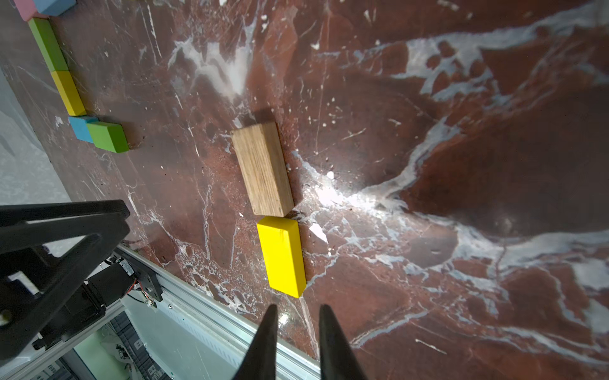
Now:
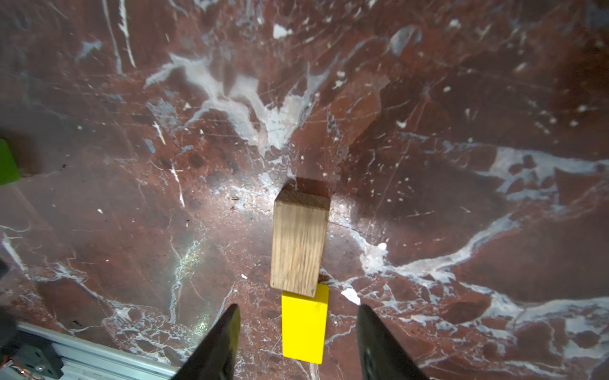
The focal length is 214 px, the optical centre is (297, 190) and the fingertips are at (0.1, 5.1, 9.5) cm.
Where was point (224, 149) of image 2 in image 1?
[211, 104]
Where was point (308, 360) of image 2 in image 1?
[291, 294]
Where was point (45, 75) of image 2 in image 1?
[129, 77]
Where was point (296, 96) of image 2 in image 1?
[241, 47]
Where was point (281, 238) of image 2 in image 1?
[243, 163]
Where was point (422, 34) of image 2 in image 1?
out of view
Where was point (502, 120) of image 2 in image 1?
[402, 10]
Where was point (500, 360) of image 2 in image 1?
[494, 324]
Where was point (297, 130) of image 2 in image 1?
[247, 75]
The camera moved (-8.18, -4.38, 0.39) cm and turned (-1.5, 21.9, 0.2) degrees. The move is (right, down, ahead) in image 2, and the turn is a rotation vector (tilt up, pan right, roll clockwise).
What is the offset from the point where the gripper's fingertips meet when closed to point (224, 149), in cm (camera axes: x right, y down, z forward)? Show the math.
In image 1: (211, 104)
Lens distortion: small
Without the rotation = (211, 104) rotated by (1.5, -21.9, -0.2) degrees = (89, 72)
Disparity in x = 89 − 224 = -135 px
Pixels from centre = 89 − 297 = -208 px
Depth = (focal length × move right − pixels from centre × move ahead) / disparity = (214 × (-8.18) − (-208) × 0.39) / (-135) = (-1750.52 − (-81.12)) / (-135) = -1669.4 / (-135) = 12.4 cm
Right of the camera ≈ -4.2 cm
Down from the camera ≈ -2.2 cm
Offset = (right, down, depth) − fingertips = (-4.2, -2.2, 12.4) − (0.1, 5.1, 9.5) = (-4.3, -7.3, 2.9) cm
If I closed now, would that point be between the fingertips? no
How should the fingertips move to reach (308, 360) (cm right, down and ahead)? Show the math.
In image 1: (291, 294)
Lens distortion: small
Without the rotation = (291, 294) rotated by (1.5, -21.9, -0.2) degrees = (205, 296)
Disparity in x = 205 − 308 = -103 px
Pixels from centre = 205 − 297 = -92 px
Depth = (focal length × move right − pixels from centre × move ahead) / disparity = (214 × (-8.18) − (-92) × 0.39) / (-103) = (-1750.52 − (-35.88)) / (-103) = -1714.64 / (-103) = 16.6 cm
Right of the camera ≈ 0.9 cm
Down from the camera ≈ 12.3 cm
Offset = (right, down, depth) − fingertips = (0.9, 12.3, 16.6) − (0.1, 5.1, 9.5) = (0.8, 7.2, 7.1) cm
If I closed now, would that point be between the fingertips? no
